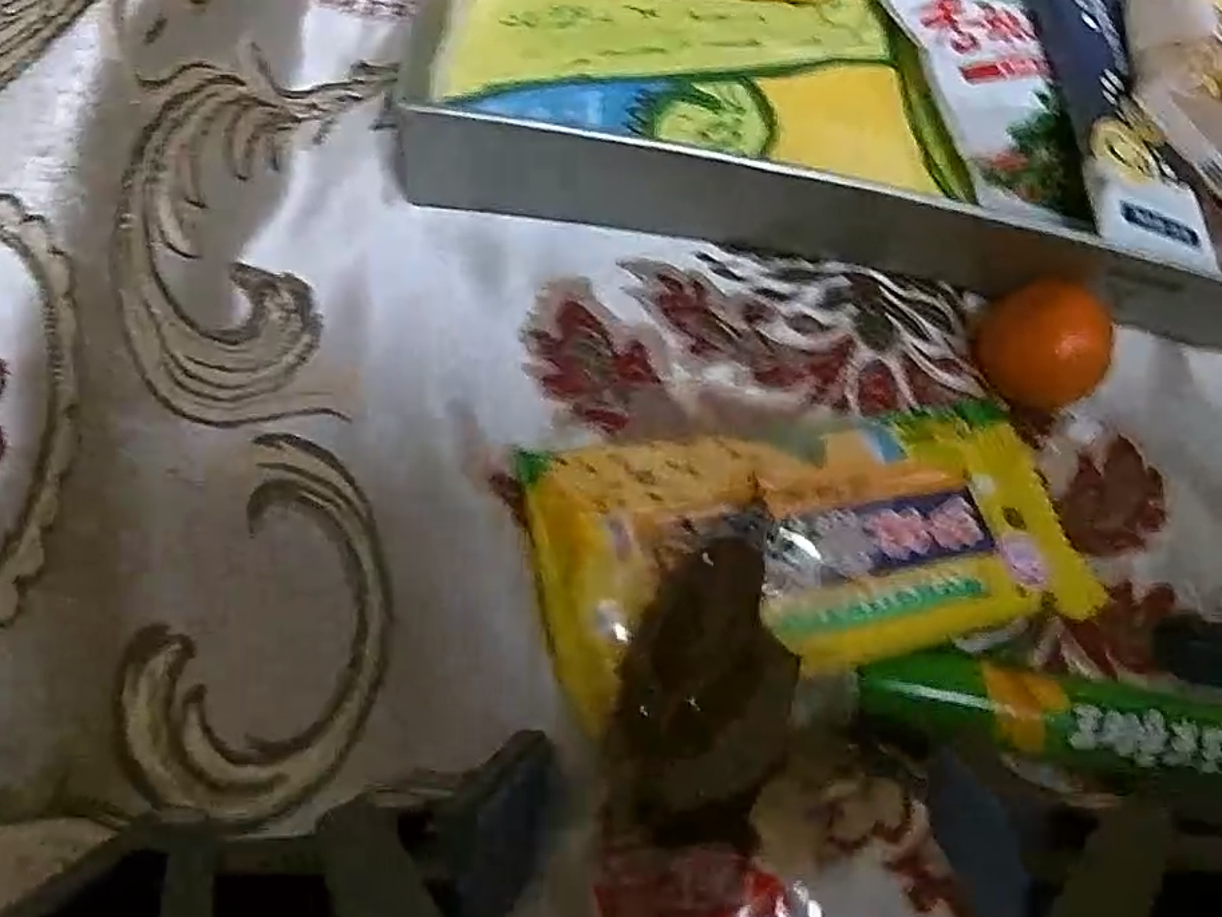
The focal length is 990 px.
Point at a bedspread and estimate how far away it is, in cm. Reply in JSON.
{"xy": [72, 417], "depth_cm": 13.7}
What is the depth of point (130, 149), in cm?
15.3
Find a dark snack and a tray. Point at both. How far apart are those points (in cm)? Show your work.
Dark snack: pixel (693, 698), depth ~ 15.9 cm
Tray: pixel (742, 197), depth ~ 21.7 cm
Gap across the image ~ 10.2 cm
Depth gap = 21.7 - 15.9 = 5.8 cm
Straight-line distance = sqrt(gap across the image**2 + depth gap**2) = sqrt(10.2**2 + 5.8**2) = 11.7 cm
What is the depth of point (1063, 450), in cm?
23.3
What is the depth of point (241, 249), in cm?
18.8
